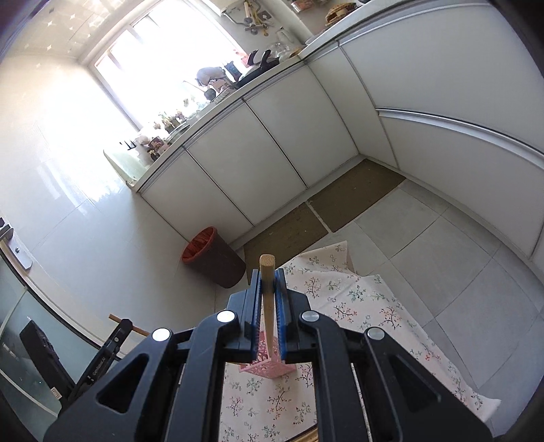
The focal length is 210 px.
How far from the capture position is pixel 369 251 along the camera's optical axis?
0.774 meters

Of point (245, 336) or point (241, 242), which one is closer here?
point (245, 336)

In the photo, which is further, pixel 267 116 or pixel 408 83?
pixel 267 116

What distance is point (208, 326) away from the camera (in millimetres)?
72

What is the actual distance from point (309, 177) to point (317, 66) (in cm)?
64.4

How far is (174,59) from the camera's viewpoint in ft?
3.937

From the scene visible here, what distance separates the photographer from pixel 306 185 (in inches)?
48.43

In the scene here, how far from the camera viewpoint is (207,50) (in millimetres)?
1209

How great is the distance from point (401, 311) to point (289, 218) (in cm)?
97.9

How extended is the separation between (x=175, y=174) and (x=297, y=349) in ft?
3.859

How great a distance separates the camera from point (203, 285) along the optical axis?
115.2cm

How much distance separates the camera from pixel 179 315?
84.6 centimetres

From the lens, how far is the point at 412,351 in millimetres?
248

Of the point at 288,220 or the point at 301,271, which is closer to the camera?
the point at 301,271

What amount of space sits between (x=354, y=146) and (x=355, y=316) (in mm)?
1065

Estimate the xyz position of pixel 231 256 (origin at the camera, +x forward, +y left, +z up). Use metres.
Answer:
(1.132, 0.208, -0.171)

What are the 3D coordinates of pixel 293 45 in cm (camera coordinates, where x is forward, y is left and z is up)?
(101.2, -16.7, 120.0)
